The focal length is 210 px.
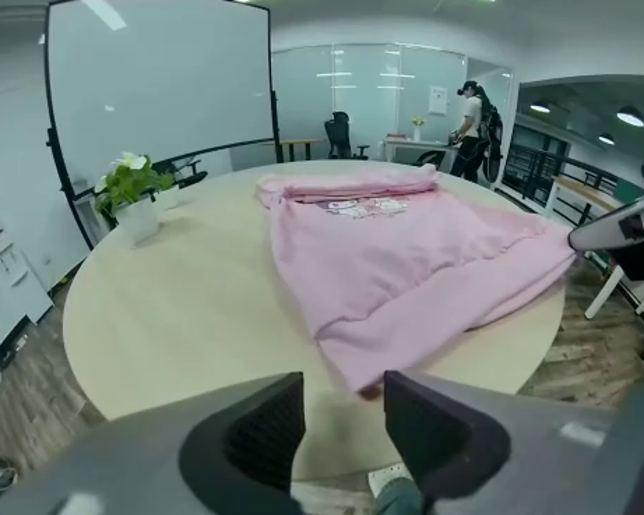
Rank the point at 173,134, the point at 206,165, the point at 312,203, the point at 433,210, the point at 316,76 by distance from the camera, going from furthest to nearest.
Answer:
the point at 206,165, the point at 316,76, the point at 173,134, the point at 312,203, the point at 433,210

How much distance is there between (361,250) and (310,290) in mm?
79

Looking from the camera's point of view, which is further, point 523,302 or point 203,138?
point 203,138

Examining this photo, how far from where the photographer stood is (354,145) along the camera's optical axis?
11.294 feet

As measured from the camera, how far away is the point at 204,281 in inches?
8.26

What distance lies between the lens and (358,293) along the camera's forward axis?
0.539ft

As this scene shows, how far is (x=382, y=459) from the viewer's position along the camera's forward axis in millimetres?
77

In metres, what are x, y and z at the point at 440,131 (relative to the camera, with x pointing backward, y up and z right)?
(-2.991, 2.181, 1.967)

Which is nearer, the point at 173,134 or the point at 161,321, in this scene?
the point at 161,321

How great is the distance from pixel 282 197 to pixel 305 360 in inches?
10.73

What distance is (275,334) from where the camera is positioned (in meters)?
0.15

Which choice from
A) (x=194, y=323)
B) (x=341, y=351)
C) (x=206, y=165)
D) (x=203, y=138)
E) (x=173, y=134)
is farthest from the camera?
(x=206, y=165)

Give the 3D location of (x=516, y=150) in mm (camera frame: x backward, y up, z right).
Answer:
(-2865, 2151, 3645)

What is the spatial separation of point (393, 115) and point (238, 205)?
3.74 meters

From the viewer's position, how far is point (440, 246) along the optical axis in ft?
0.73

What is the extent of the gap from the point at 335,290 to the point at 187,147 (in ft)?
3.92

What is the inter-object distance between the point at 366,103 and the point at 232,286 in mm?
3928

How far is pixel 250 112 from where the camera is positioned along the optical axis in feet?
3.68

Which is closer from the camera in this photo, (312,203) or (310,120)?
(312,203)

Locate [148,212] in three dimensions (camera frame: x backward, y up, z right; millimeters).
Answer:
(-304, 78, -293)

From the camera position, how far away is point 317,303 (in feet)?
0.51

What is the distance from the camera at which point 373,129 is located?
323.3 centimetres

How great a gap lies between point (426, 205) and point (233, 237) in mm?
319
